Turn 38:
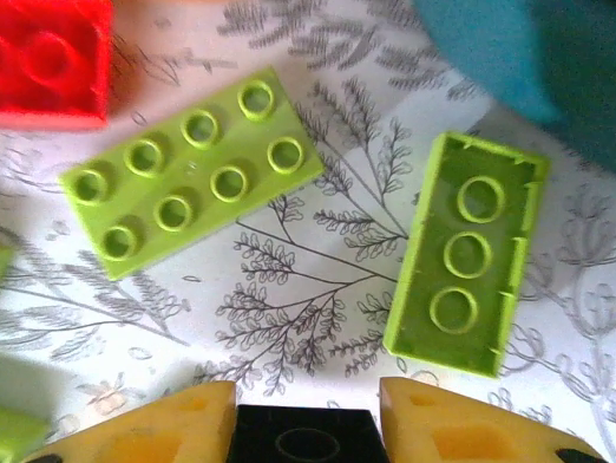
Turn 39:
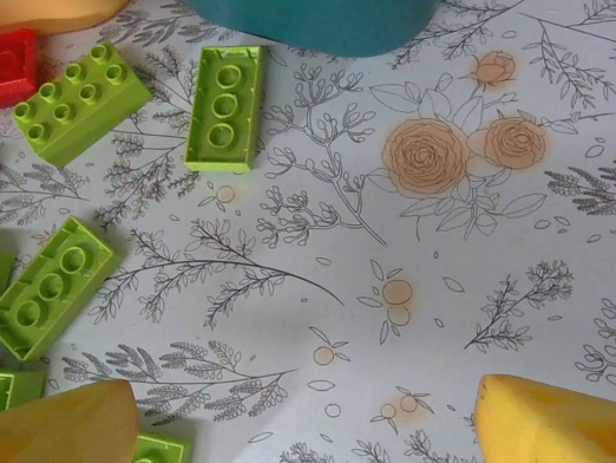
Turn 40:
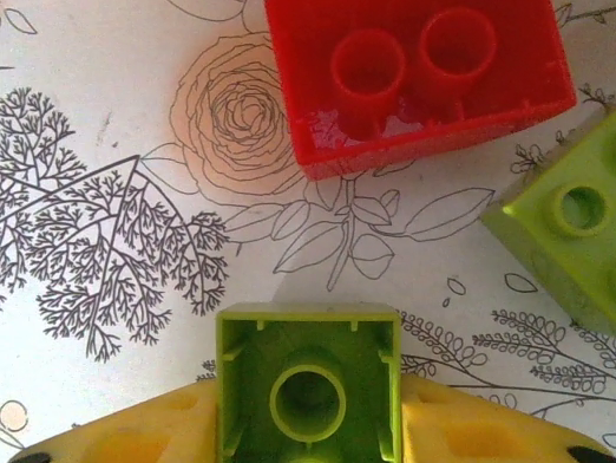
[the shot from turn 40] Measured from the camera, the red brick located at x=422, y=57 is 79 mm away.
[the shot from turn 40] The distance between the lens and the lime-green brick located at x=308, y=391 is 93 mm.
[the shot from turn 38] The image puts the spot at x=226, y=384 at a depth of 88 mm.
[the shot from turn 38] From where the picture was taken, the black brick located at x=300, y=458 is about 75 mm away.
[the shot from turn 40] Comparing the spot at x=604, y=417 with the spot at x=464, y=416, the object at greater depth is the spot at x=604, y=417.
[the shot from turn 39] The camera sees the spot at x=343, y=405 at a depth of 196 mm.
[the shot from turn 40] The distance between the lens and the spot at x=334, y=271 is 102 mm.
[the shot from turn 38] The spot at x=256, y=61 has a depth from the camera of 139 mm.
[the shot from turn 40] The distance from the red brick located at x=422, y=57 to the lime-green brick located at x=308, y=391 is 67 mm.
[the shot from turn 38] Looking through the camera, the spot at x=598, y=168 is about 143 mm away.
